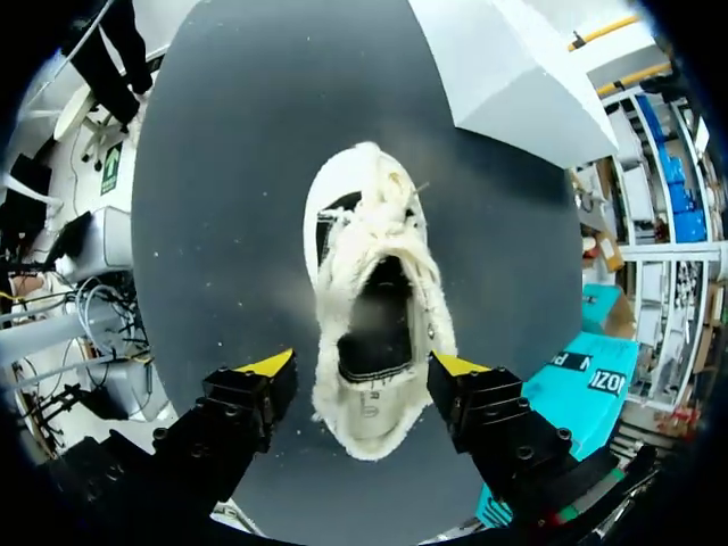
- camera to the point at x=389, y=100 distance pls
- roughly 21.7 cm
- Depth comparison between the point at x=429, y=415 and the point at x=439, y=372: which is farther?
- the point at x=429, y=415
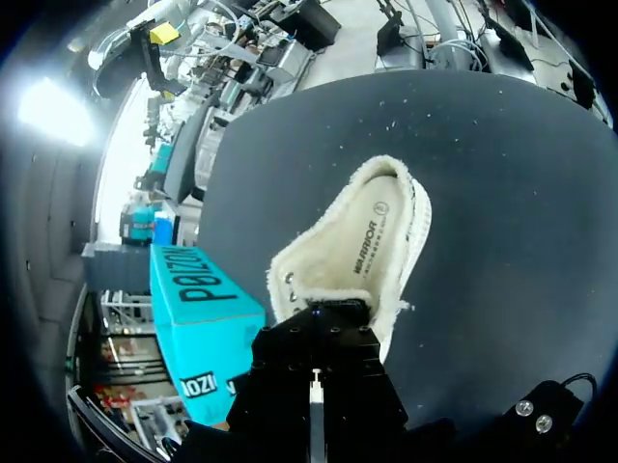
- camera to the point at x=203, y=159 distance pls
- roughly 266.0 cm
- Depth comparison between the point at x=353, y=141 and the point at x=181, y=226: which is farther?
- the point at x=181, y=226
